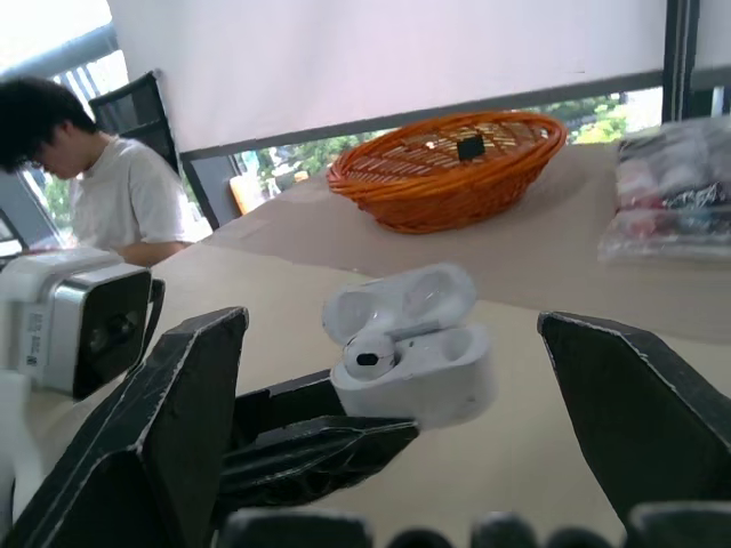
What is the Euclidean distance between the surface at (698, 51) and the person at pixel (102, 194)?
1351 mm
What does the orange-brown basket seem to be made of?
It seems to be made of woven wicker.
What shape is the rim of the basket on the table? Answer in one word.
Oval
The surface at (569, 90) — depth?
749 mm
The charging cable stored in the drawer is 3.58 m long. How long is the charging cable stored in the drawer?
3.58 m
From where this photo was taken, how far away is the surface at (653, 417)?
67 mm
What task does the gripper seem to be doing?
It seems to be reaching for the open earbud case or the earbud in it.
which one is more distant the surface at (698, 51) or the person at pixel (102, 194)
the person at pixel (102, 194)
